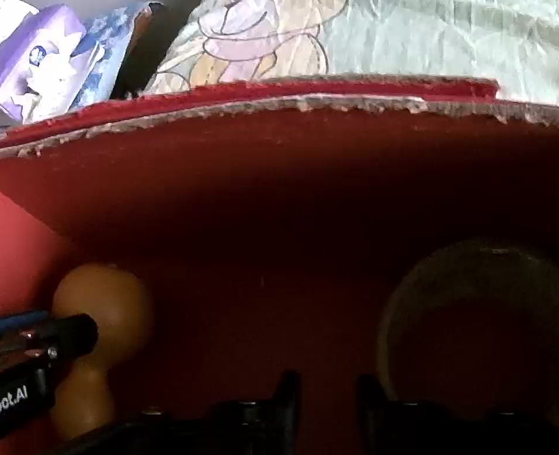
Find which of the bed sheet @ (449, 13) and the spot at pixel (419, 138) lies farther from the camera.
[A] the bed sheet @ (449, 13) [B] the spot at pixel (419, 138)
A
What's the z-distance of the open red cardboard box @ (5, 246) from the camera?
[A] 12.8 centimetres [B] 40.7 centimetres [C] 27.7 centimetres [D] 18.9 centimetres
D
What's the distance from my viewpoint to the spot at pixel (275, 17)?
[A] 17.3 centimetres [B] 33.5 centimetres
B
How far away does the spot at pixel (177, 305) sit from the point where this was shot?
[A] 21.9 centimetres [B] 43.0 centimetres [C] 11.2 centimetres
A
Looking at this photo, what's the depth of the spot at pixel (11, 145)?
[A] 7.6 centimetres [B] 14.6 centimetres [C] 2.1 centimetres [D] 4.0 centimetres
B
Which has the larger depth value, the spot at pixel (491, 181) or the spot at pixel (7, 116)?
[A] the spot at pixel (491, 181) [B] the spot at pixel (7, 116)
B
